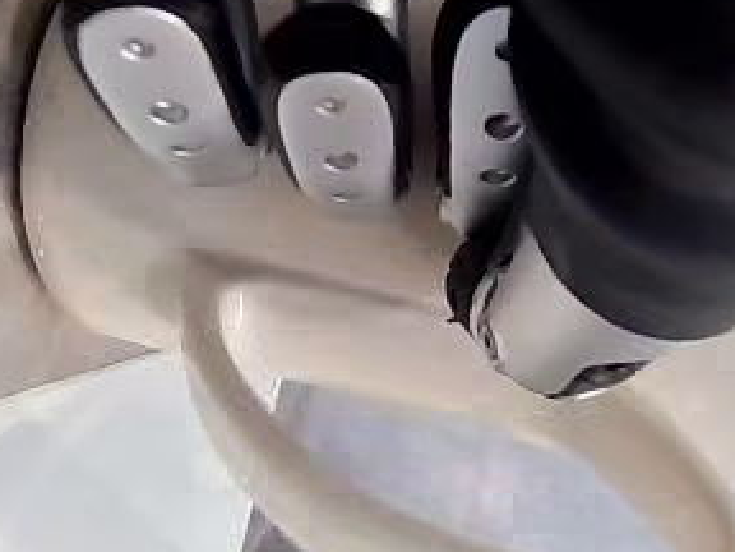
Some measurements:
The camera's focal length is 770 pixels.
Q1. What's the camera depth reading for the point at 131,287?
[A] 0.147 metres
[B] 0.036 metres
[C] 0.073 metres
[D] 0.295 metres
A1. [A] 0.147 metres

Q2. Depth to the point at 718,389, please.
[A] 0.345 metres
[B] 0.222 metres
[C] 0.092 metres
[D] 0.143 metres
A2. [D] 0.143 metres

Q3. Is the point at 409,54 located more distant from the camera compared to the point at 478,402?
[A] Yes
[B] No
A3. [B] No

Q4. Which is the closer of the two, the point at 590,185 or the point at 72,323?
[A] the point at 590,185
[B] the point at 72,323
A4. [A] the point at 590,185

Q5. Range to the point at 636,422?
[A] 0.065 metres
[B] 0.287 metres
[C] 0.031 metres
[D] 0.137 metres
A5. [D] 0.137 metres

